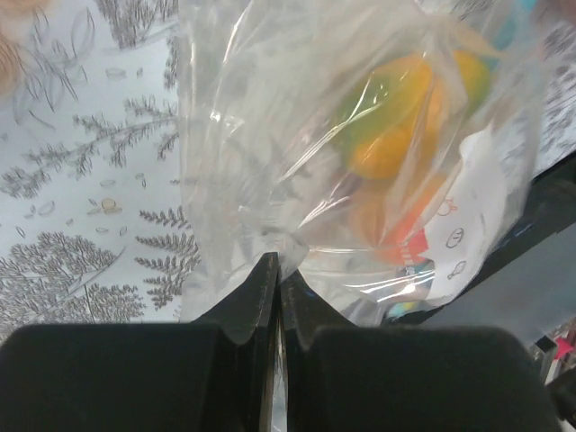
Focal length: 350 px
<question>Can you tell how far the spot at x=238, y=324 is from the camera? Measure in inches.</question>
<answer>3</answer>
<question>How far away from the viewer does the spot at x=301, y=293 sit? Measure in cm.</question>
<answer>10</answer>
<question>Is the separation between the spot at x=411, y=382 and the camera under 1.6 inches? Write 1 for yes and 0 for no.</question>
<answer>1</answer>
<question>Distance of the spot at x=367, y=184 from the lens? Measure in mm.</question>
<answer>271</answer>
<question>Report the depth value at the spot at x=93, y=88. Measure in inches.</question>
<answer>7</answer>
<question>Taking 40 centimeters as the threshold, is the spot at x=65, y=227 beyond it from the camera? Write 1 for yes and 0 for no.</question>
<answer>0</answer>
